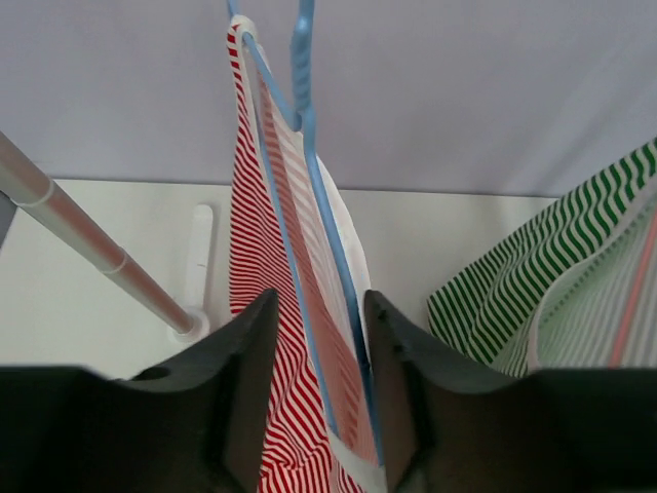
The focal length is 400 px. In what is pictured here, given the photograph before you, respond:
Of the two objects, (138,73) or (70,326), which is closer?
(138,73)

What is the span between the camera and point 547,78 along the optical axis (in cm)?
42.0

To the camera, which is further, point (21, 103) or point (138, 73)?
point (21, 103)

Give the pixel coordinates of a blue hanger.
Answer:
[305,72]

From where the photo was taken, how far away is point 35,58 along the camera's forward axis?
415 millimetres

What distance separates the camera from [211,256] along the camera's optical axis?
57.5 cm

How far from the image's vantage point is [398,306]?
0.553 metres

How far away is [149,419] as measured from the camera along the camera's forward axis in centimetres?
4.6

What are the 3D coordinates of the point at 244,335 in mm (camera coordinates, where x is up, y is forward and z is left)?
(-21, 99, 21)

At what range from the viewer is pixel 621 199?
0.997ft

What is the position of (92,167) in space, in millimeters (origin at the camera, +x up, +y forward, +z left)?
(124, 598, 357)

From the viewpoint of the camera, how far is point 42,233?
58.6cm

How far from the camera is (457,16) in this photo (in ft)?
1.181

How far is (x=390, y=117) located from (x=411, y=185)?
154 millimetres

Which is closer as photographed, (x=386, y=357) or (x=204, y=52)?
(x=386, y=357)

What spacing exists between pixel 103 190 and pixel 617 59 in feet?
2.248

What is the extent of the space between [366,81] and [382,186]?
0.210 m

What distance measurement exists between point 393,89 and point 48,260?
0.528m
